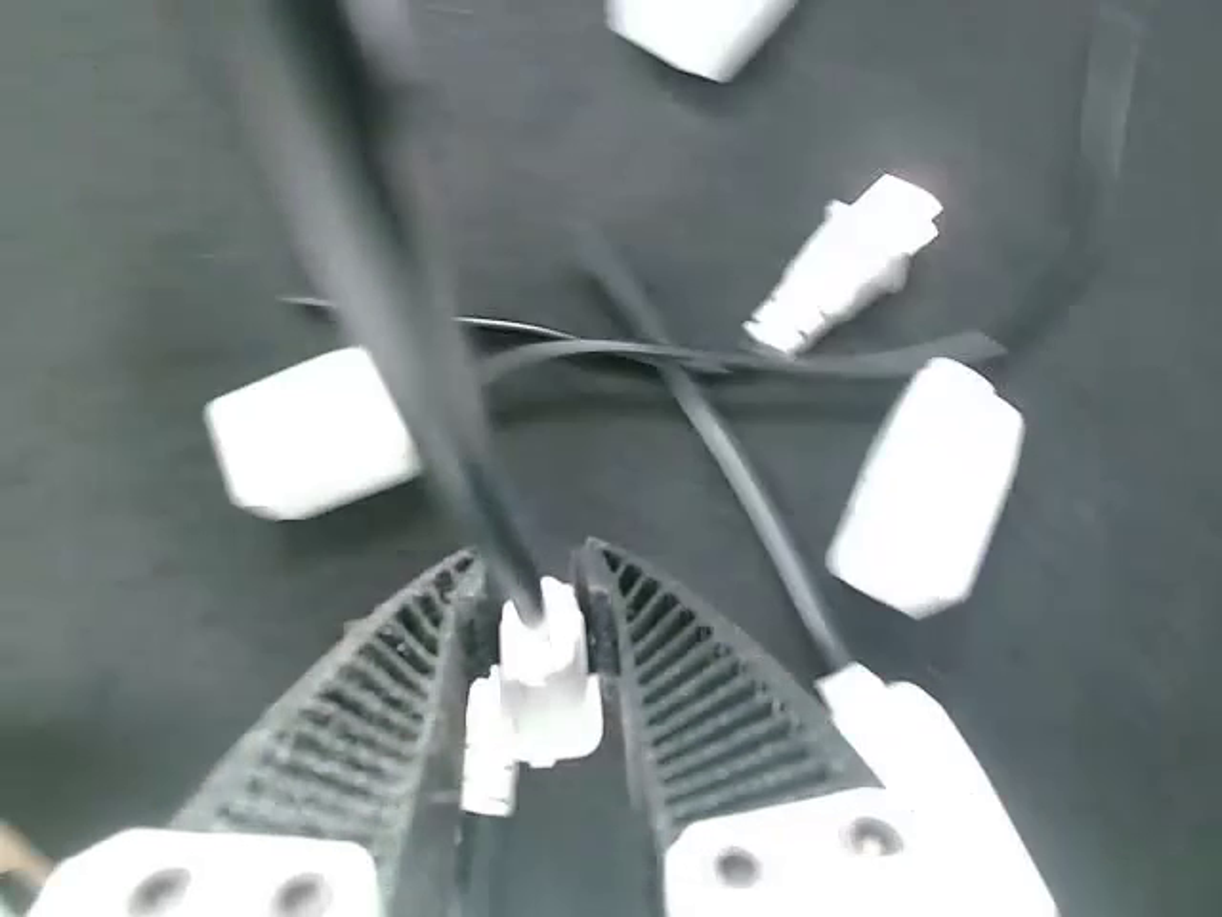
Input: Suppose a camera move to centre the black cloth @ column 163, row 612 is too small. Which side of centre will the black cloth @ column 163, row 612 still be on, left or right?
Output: left
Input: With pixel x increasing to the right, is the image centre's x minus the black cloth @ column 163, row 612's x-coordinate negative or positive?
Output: positive
